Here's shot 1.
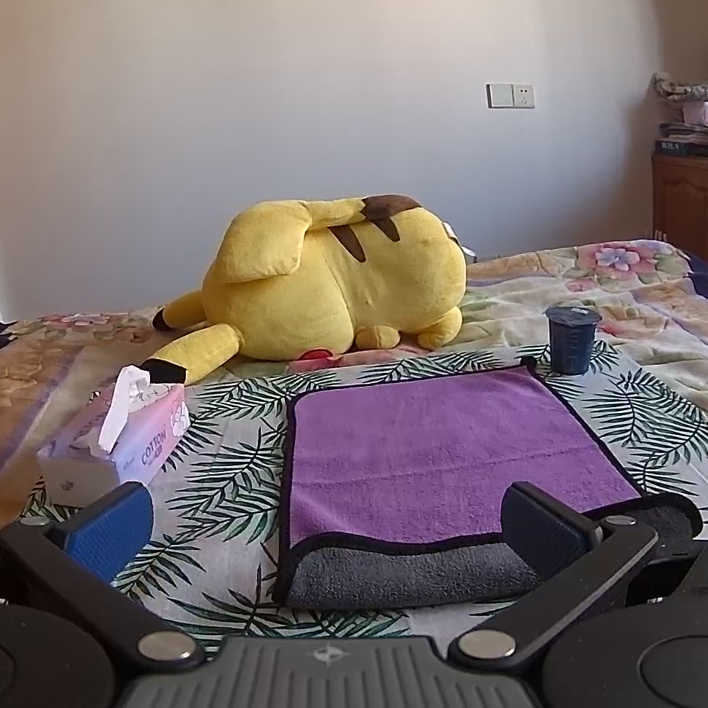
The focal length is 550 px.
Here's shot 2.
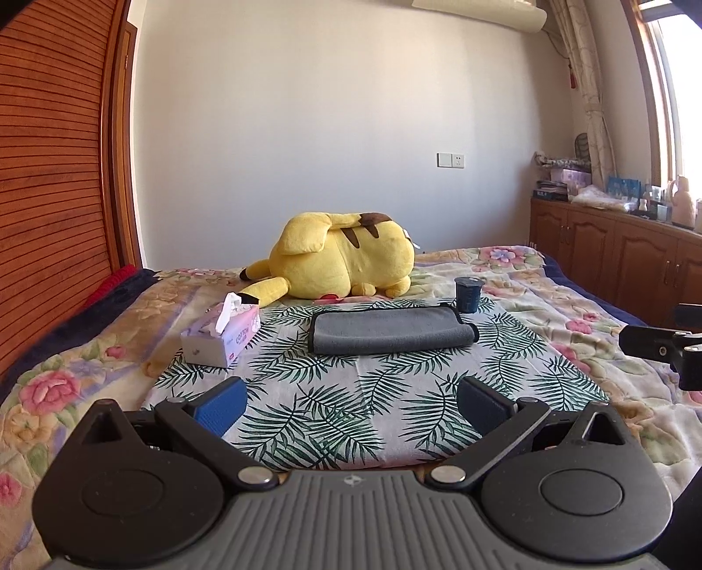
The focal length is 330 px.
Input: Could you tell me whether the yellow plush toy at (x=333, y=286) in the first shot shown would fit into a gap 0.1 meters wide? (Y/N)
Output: N
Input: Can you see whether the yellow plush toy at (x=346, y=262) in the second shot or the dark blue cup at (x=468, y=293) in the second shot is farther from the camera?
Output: The yellow plush toy
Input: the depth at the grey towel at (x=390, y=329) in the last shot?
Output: 0.573 meters
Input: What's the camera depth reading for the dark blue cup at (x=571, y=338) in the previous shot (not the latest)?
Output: 0.563 meters
